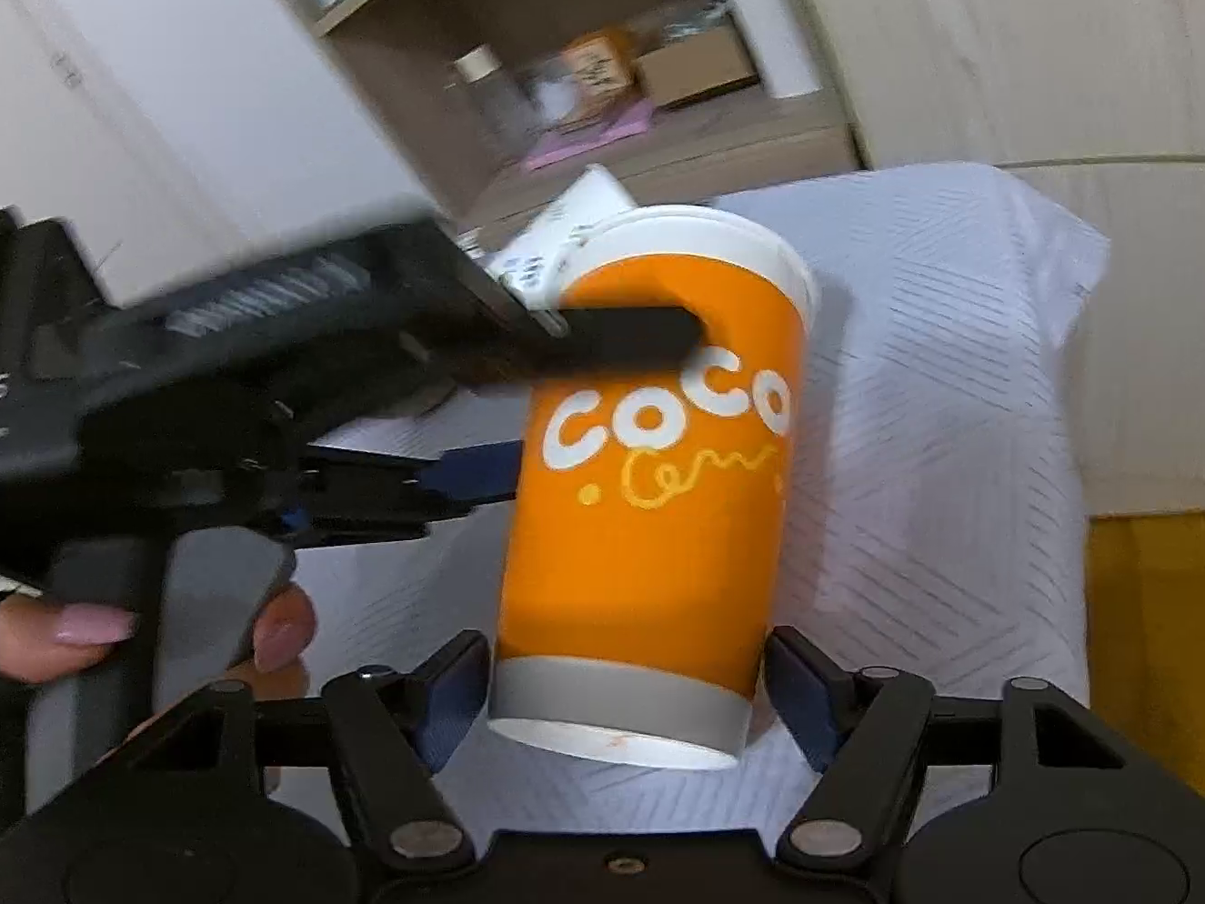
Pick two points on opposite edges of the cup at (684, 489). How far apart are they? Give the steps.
Physical span ~ 6.0 cm
Edges: (521, 466), (784, 504)
Span in pixels = sqrt((784 - 521)**2 + (504 - 466)**2) = 266 px
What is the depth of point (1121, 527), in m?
0.75
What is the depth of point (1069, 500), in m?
0.16
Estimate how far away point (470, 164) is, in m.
0.78
